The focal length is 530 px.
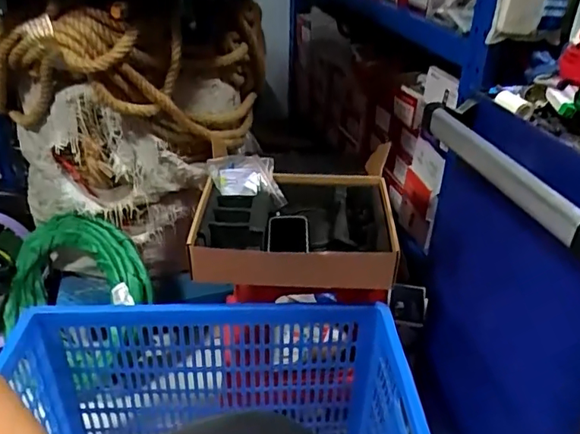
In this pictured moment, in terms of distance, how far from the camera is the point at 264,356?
1.062 metres

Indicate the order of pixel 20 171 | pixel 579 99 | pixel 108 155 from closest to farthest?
pixel 579 99 → pixel 108 155 → pixel 20 171

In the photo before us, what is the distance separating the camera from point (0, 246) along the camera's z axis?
1690 millimetres

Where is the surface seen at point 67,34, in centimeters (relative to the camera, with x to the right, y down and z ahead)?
(-43.8, -35.9, 104.0)

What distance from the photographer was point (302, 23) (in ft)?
7.247

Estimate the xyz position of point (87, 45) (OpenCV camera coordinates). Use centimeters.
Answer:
(-39.7, -33.6, 103.8)

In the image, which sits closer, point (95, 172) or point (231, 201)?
point (231, 201)

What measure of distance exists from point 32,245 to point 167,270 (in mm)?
358

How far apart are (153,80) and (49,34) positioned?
8.59 inches

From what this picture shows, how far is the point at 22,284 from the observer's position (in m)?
1.439

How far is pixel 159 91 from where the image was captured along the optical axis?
1148mm

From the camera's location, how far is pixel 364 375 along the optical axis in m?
1.122

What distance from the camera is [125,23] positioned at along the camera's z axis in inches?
41.09

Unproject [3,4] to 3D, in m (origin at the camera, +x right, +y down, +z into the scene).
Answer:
(-0.635, -0.470, 1.174)

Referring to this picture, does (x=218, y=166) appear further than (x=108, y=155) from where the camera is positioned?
No

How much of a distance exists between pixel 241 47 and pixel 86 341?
741 mm

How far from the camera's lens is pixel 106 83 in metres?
1.096

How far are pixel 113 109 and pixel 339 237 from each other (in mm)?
557

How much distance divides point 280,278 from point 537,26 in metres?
0.716

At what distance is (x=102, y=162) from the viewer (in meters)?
1.223

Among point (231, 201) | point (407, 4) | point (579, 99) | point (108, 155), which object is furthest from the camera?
point (407, 4)

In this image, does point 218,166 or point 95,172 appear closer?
point 218,166

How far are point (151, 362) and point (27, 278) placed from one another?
0.576m
